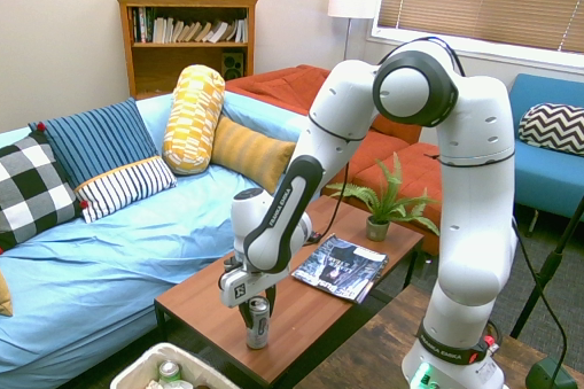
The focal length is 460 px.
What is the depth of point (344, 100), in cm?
75.0
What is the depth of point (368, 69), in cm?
74.0
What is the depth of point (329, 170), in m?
0.81
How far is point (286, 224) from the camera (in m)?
0.85
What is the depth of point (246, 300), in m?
1.07
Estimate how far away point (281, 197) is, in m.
0.83
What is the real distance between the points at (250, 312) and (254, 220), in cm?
24.9
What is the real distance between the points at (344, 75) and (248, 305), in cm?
56.5
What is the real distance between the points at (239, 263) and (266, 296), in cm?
15.4
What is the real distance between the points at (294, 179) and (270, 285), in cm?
36.2
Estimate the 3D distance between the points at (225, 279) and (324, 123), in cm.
41.3
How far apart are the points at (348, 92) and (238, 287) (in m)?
0.49
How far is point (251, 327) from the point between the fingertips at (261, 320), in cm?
4.1
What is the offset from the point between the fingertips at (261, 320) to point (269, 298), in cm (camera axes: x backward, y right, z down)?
1.0, 2.0, -5.6
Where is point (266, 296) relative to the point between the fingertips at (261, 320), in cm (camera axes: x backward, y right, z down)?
0.6, 1.4, -6.1
